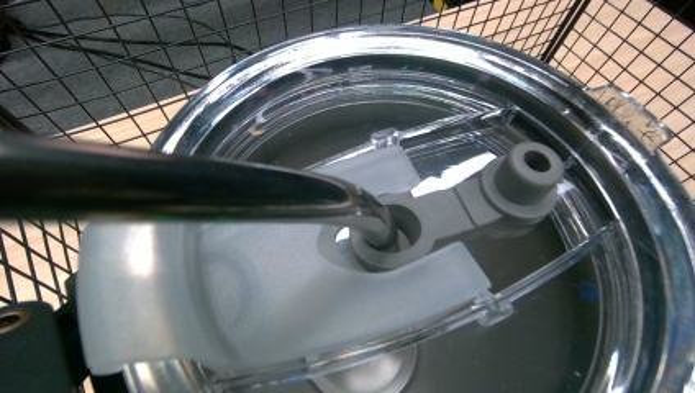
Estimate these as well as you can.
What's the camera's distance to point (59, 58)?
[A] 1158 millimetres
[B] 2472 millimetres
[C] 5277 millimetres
[A]
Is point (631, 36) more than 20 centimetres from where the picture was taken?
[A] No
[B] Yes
[B]
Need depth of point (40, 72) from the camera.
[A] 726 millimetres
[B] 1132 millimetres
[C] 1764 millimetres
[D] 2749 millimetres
[B]
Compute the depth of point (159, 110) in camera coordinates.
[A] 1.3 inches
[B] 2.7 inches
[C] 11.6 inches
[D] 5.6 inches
[C]
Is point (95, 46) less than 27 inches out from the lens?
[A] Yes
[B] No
[B]
